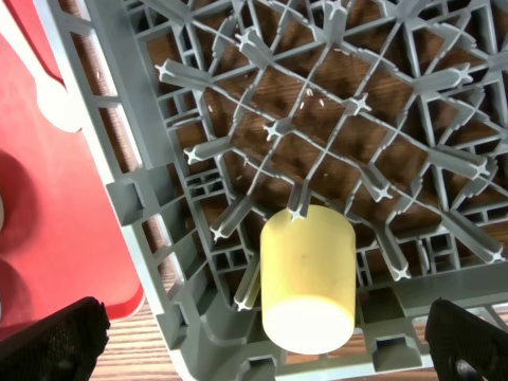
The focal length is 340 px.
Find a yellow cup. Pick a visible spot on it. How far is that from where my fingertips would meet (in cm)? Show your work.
Where the fingertips would meet: pixel (263, 316), depth ~ 9.5 cm
Yellow cup: pixel (307, 276), depth ~ 20.8 cm
Forward = object depth - fingertip depth = 20.8 - 9.5 = 11.3 cm
Right of the fingertips ~ 2.6 cm
Down from the fingertips ~ 1.8 cm
Total distance = sqrt(forward**2 + right**2 + down**2) = sqrt(11.3**2 + 2.6**2 + 1.8**2) = 11.7 cm
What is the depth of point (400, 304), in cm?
26.3
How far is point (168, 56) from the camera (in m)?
0.290
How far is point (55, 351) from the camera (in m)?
0.074
